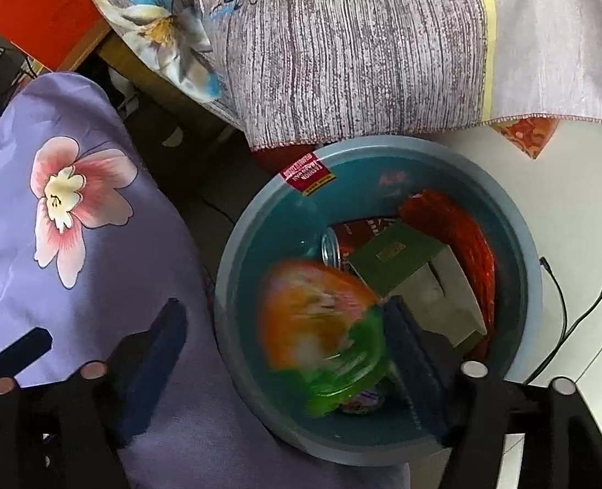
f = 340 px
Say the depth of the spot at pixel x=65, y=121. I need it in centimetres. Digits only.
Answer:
29.7
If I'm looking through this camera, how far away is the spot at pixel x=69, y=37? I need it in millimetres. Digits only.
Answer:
386
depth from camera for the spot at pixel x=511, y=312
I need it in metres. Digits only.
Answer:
0.207
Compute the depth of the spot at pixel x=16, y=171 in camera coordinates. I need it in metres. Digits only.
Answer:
0.324
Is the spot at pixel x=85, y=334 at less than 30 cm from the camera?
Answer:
Yes
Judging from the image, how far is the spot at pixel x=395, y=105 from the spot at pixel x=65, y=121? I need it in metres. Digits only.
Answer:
0.349
